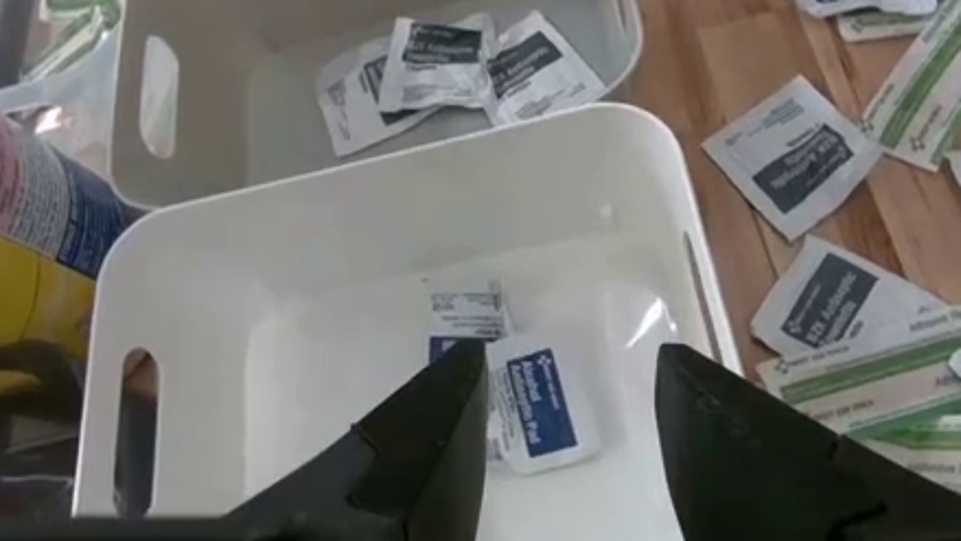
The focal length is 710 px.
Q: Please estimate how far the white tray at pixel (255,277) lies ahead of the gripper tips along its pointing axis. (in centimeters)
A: It's 17 centimeters.
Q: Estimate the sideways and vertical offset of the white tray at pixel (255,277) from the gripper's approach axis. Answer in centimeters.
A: The gripper should go 12 centimeters to the left and 5 centimeters down.
